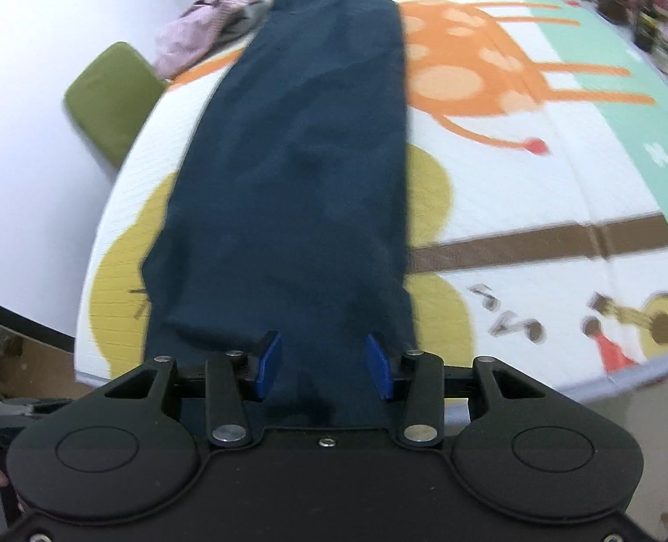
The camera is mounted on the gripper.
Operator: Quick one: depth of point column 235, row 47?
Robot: 507mm
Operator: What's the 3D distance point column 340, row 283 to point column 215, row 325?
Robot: 106mm
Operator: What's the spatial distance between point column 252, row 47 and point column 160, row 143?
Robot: 222mm
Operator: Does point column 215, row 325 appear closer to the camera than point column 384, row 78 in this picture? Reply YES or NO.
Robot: YES
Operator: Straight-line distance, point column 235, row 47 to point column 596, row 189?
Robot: 631mm
